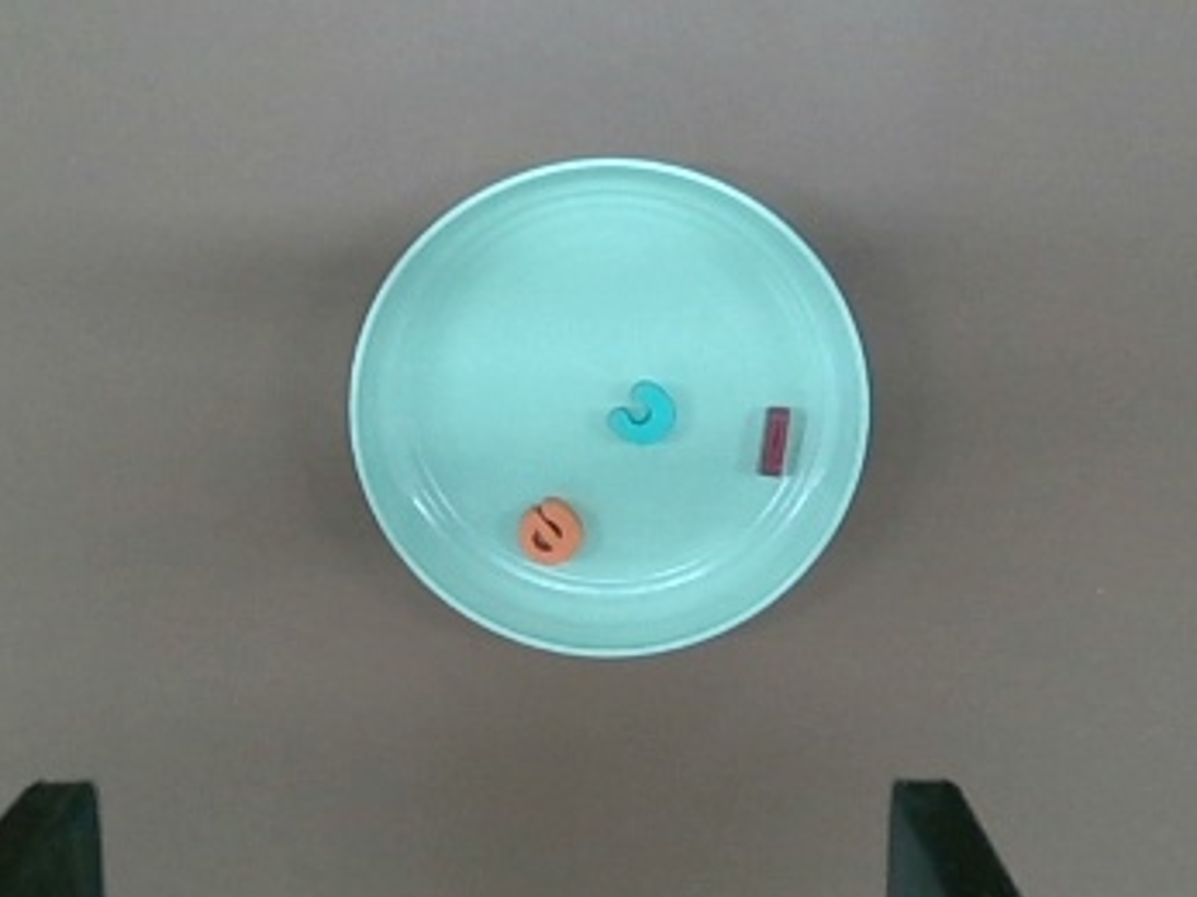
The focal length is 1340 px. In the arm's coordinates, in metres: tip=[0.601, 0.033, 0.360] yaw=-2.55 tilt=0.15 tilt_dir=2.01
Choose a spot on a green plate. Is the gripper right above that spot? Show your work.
Green plate: at (567, 288)
Where the gripper would land: (576, 246)
Error right in the picture: about -0.004 m
Error up in the picture: about -0.017 m
Picture right, in the arm's axes = (cos(yaw), sin(yaw)) = (cos(-2.55), sin(-2.55)) = (-0.830, -0.558)
Picture up, in the arm's axes = (-sin(yaw), cos(yaw)) = (0.558, -0.830)
Move = error right * picture right + error up * picture up = -0.004 * (-0.830, -0.558) + (-0.017) * (0.558, -0.830) = (-0.006, 0.016) m
Goal = tip + move = (0.601, 0.033) + (-0.006, 0.016) = (0.595, 0.049) m
Distance to move = sqrt((-0.006)^2 + 0.016^2) = 0.017 m
Lined up (within 0.02 m)? 0.017 < 0.02, so yes
